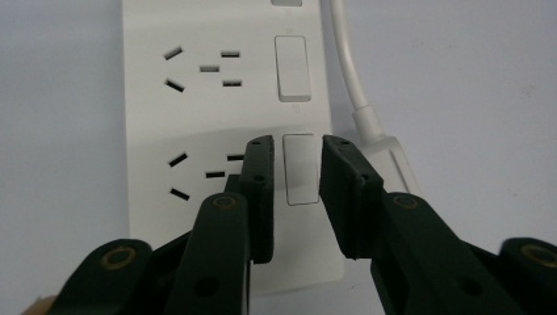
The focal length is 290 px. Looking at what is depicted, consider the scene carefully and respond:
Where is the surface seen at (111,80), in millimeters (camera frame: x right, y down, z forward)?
(-79, -37, 134)

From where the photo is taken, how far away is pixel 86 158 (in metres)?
0.129

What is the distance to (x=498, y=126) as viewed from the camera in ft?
0.552

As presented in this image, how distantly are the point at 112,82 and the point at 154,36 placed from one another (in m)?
0.036

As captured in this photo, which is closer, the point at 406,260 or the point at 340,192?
the point at 406,260

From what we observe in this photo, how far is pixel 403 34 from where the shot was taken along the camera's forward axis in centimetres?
16.3

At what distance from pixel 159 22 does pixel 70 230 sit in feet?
0.322

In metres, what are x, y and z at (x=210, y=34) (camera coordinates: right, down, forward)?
(-0.029, -0.052, 0.120)

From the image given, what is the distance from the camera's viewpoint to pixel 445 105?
0.535 ft

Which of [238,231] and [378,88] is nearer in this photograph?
[238,231]

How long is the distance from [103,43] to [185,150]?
73 millimetres

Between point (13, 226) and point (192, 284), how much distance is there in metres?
0.122

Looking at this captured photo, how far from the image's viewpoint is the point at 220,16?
4.77 inches

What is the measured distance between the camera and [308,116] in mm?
124

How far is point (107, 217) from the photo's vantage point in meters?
0.128

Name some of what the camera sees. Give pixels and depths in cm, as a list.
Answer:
- rocker switch [301, 169]: 12.0 cm

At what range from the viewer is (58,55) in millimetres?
131

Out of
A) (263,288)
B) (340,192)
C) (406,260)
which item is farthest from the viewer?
(263,288)
